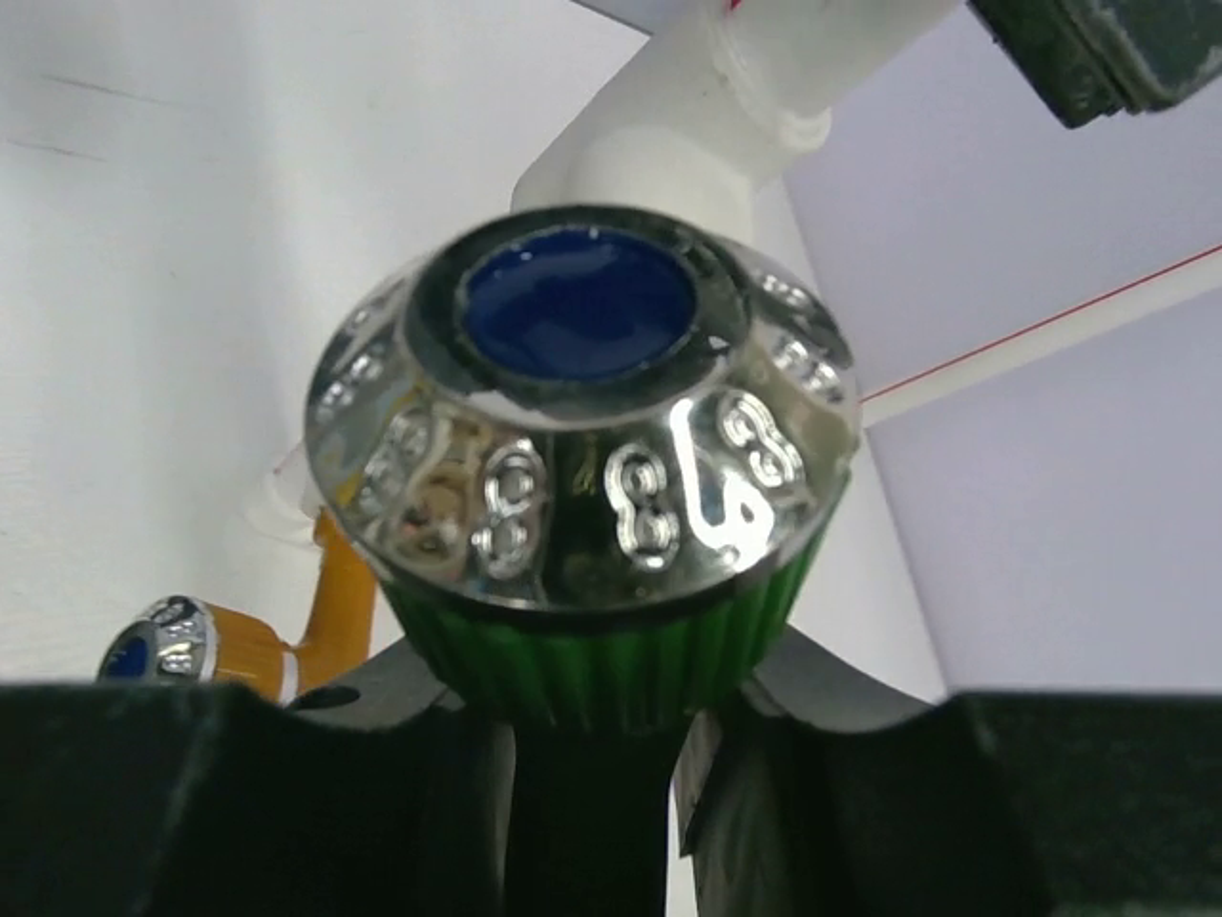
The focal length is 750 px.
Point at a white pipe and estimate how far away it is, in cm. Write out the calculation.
Position in the image: (722, 96)
Endpoints: (658, 34), (794, 158)
Apparent size = √((794 − 658)² + (158 − 34)²) = 184 px
True size ≈ 3.1 cm
Depth = focal length × true size ÷ apparent size = 750 × 3.1 ÷ 184 = 12.6 cm
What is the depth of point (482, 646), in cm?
6.1
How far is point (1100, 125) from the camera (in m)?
0.59
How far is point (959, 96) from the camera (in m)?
0.67
